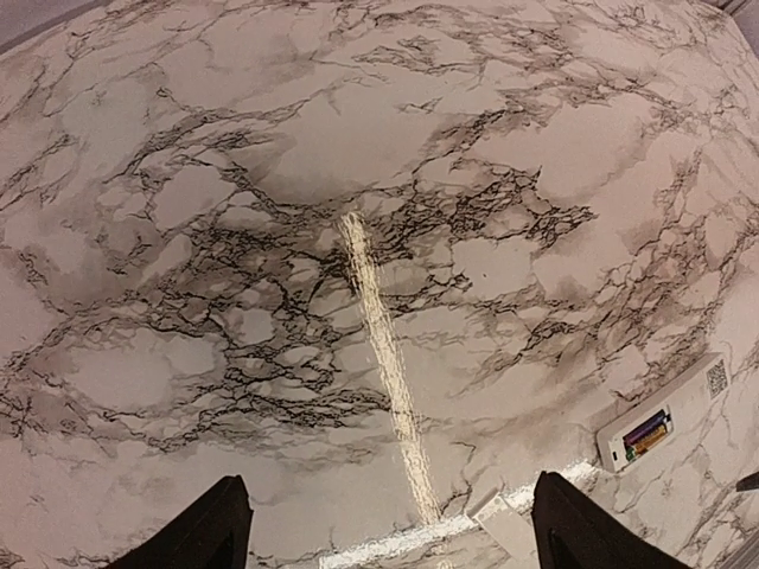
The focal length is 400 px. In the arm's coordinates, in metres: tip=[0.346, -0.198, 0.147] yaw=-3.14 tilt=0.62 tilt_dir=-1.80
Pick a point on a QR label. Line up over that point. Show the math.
QR label: pixel (715, 373)
Spot straight below the gripper: (354, 424)
Gap right in the picture ≈ 0.291 m
Gap up in the picture ≈ 0.011 m
Picture right, in the arm's axes = (cos(yaw), sin(yaw)) = (cos(-3.14), sin(-3.14)) = (-1.000, -0.002)
Picture up, in the arm's axes = (-sin(yaw), cos(yaw)) = (0.002, -1.000)
Move = gap right · picture right + gap up · picture up = 0.291 · (-1.000, -0.002) + 0.011 · (0.002, -1.000) = (-0.291, -0.012) m
Goal = tip + move = (0.346, -0.198) + (-0.291, -0.012) = (0.055, -0.210) m
Length of the move = √((-0.291)² + (-0.012)²) = 0.291 m
Lined up to begin with (within 0.02 m)? 0.291 ≥ 0.02, so no
